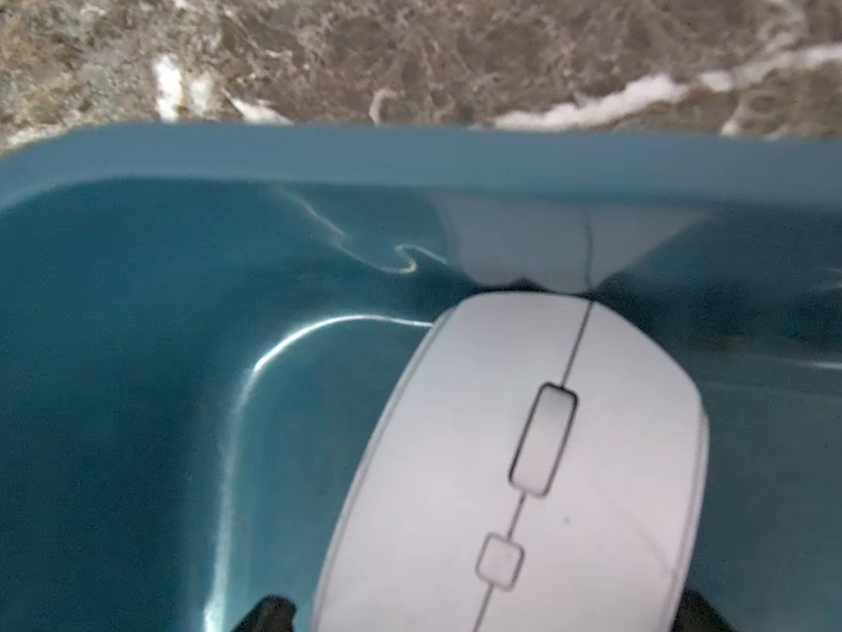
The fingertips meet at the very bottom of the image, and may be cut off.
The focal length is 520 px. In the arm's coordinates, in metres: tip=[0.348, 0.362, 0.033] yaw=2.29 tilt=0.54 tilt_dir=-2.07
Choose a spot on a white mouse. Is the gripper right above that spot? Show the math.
White mouse: pixel (507, 531)
Going straight down, the gripper lands at: (475, 626)
Offset right in the image ≈ 0.008 m
Offset up in the image ≈ 0.022 m
Image right, in the arm's axes = (cos(yaw), sin(yaw)) = (cos(2.29), sin(2.29)) = (-0.659, 0.752)
Image up, in the arm's axes = (-sin(yaw), cos(yaw)) = (-0.752, -0.659)
Move = offset right · image right + offset up · image up = 0.008 · (-0.659, 0.752) + 0.022 · (-0.752, -0.659) = (-0.022, -0.008) m
Goal = tip + move = (0.348, 0.362) + (-0.022, -0.008) = (0.326, 0.354) m
Distance to move = √((-0.022)² + (-0.008)²) = 0.023 m
Lined up (within 0.02 m)? 0.023 ≥ 0.02, so no
